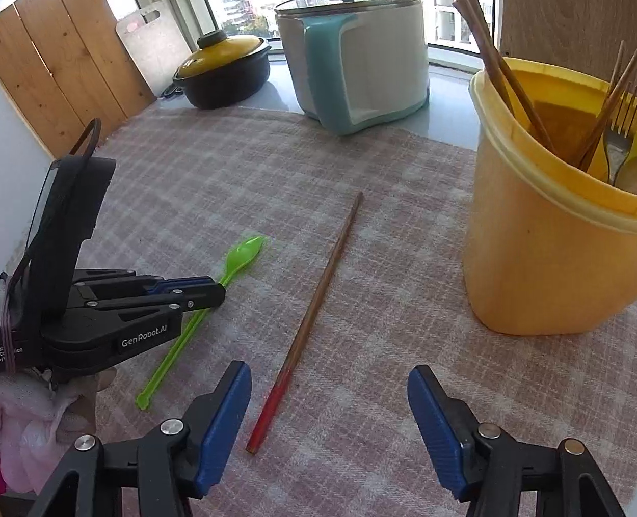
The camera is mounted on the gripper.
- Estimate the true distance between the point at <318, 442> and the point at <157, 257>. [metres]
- That's roughly 0.231 m.
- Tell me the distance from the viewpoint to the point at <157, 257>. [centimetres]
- 28.7 cm, roughly.
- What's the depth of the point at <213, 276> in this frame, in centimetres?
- About 25.7 cm from the camera.
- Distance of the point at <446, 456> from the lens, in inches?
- 2.7 in or so.
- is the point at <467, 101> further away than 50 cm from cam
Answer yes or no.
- No.
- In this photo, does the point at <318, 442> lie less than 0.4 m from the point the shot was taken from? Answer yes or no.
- Yes.
